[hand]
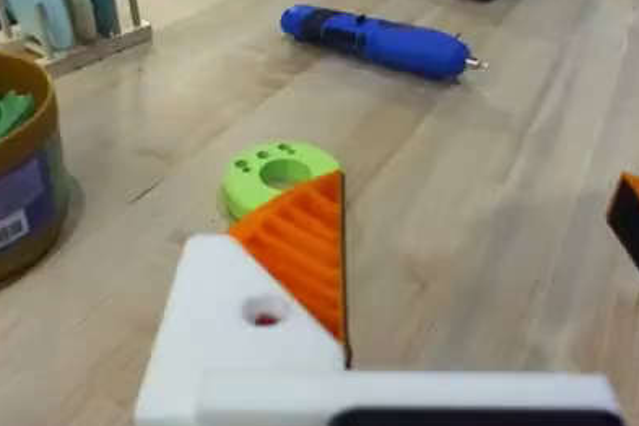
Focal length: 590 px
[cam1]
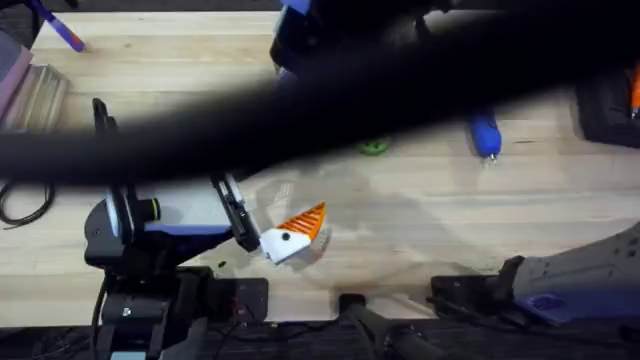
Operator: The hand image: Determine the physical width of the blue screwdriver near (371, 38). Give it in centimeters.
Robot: I'd estimate 4.5 centimeters.
